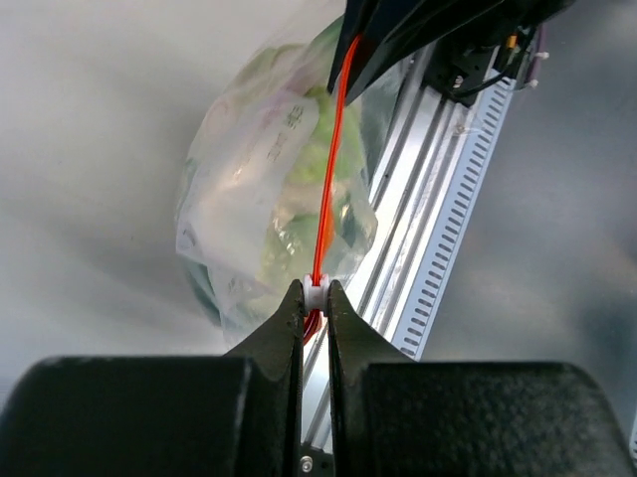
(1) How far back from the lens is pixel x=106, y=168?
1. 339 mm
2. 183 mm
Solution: 1
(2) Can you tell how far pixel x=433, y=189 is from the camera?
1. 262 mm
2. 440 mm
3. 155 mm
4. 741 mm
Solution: 2
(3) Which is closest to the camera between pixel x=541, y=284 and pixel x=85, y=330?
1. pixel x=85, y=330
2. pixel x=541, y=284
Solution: 1
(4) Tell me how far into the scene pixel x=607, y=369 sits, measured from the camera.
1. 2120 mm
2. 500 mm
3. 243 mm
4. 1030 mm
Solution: 2
